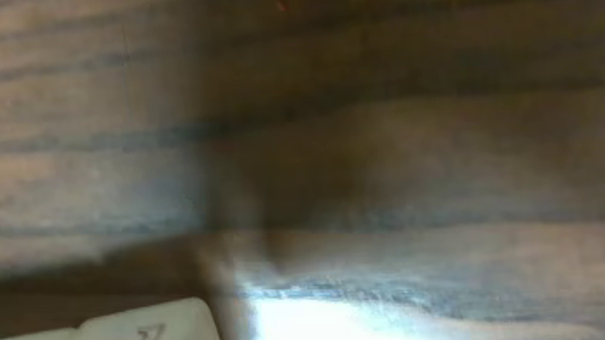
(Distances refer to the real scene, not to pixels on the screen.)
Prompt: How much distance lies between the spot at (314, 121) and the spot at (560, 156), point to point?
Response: The distance is about 45 mm.

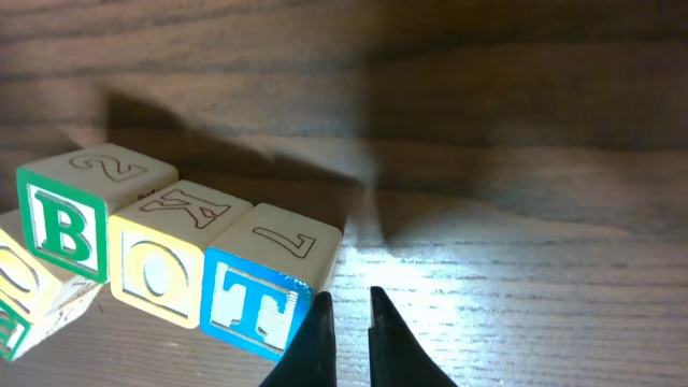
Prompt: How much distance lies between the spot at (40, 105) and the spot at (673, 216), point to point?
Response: The distance is about 201 mm.

